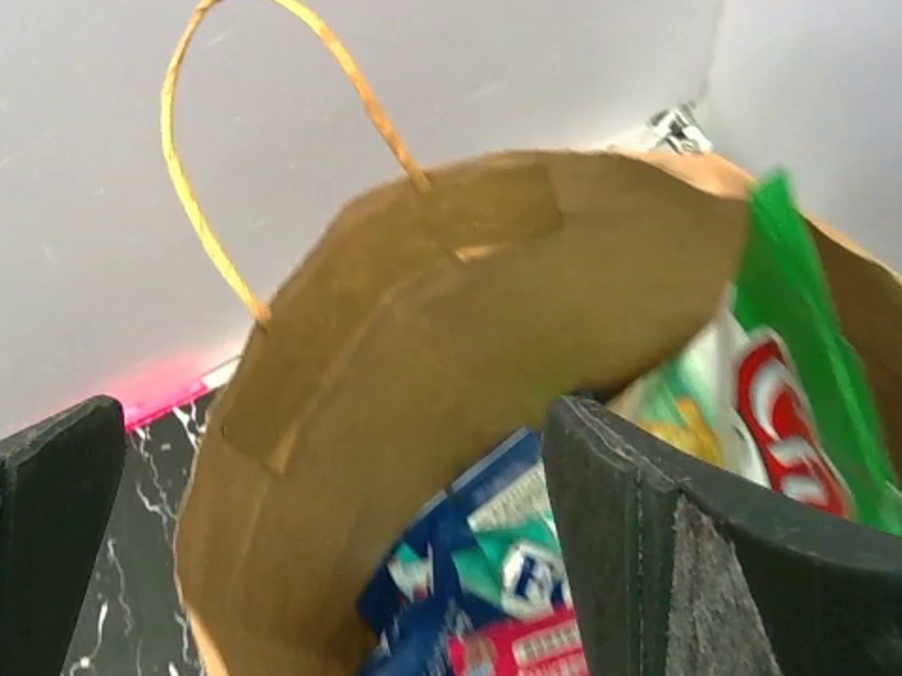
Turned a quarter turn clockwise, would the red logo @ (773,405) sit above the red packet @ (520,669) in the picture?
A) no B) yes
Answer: A) no
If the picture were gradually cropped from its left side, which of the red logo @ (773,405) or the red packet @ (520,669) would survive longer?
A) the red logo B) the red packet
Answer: A) the red logo
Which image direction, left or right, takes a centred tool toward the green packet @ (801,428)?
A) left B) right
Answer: B) right
